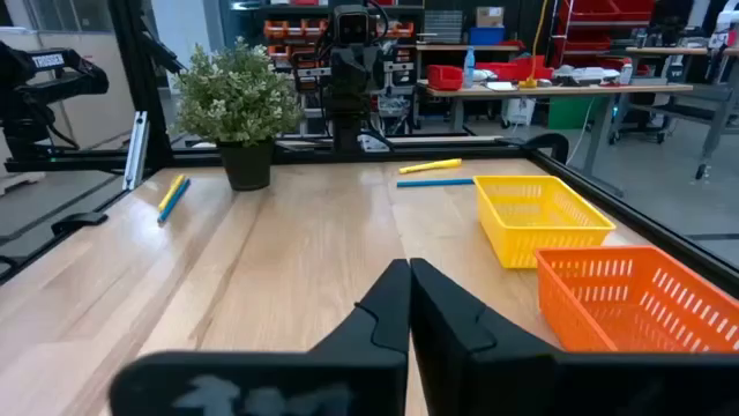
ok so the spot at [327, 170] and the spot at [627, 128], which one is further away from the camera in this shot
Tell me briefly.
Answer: My answer is the spot at [627, 128].
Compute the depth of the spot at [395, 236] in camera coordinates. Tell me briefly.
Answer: It's roughly 47.1 centimetres from the lens.
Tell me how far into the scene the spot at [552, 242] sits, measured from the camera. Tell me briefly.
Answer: Roughly 37.3 centimetres from the viewpoint.
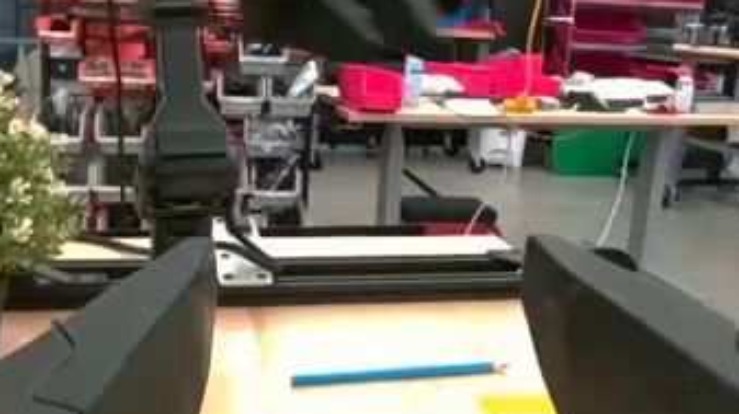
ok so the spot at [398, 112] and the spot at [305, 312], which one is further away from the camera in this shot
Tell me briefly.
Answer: My answer is the spot at [398, 112].
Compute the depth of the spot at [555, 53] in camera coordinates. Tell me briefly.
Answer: It's roughly 540.3 centimetres from the lens.
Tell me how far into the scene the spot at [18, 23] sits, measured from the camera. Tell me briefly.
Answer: Roughly 464.8 centimetres from the viewpoint.
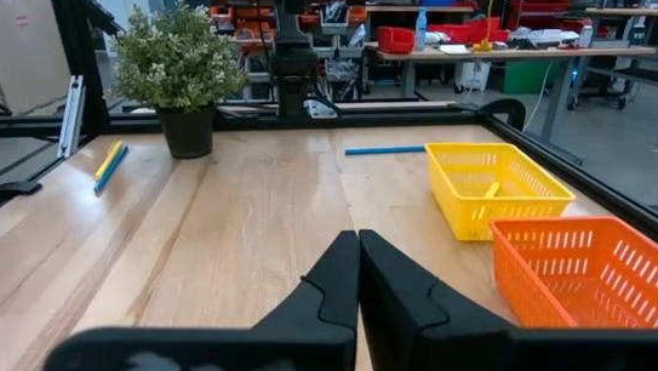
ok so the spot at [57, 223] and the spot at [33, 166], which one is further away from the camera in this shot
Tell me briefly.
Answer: My answer is the spot at [33, 166].
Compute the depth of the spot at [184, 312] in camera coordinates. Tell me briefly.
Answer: It's roughly 31.1 centimetres from the lens.
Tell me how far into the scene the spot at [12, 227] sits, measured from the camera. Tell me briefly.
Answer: Roughly 42.0 centimetres from the viewpoint.
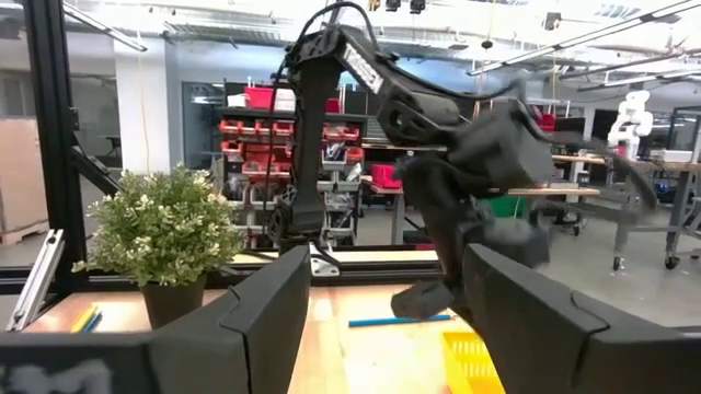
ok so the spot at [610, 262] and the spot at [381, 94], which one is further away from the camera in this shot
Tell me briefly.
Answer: My answer is the spot at [610, 262].
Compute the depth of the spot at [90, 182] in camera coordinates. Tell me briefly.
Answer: It's roughly 57.1 centimetres from the lens.
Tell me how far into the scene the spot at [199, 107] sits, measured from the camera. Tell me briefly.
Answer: Roughly 488.7 centimetres from the viewpoint.
